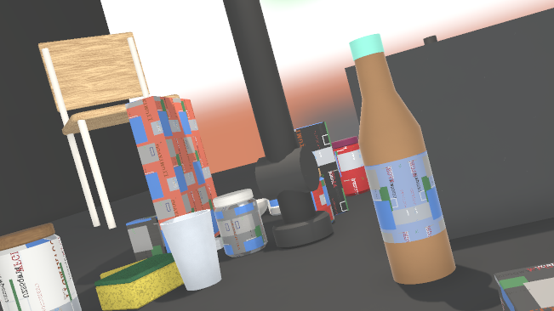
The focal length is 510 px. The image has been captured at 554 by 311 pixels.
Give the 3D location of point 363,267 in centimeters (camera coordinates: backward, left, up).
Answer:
(-56.4, -9.6, -12.4)

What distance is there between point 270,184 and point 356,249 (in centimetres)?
18.0

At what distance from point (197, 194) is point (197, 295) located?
0.402 meters

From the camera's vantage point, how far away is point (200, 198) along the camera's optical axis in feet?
3.406

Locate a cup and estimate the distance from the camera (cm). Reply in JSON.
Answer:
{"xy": [193, 248], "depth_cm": 65.9}

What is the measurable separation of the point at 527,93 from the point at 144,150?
657 millimetres

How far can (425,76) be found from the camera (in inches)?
22.45

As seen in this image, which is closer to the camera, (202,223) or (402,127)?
(402,127)

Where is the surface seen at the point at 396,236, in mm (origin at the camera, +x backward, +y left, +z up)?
(-468, -110, -75)

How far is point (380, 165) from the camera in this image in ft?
1.524

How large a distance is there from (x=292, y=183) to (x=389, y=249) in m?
0.291

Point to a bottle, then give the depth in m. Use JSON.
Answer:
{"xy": [399, 173], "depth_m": 0.458}

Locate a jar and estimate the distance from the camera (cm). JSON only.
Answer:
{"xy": [34, 285], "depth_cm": 61.4}

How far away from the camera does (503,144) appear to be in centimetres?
55.9

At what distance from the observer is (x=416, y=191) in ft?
1.505

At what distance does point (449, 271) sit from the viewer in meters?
0.466

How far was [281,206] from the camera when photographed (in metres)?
0.779

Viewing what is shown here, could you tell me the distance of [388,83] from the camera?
473 mm

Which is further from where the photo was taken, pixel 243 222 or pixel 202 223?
pixel 243 222
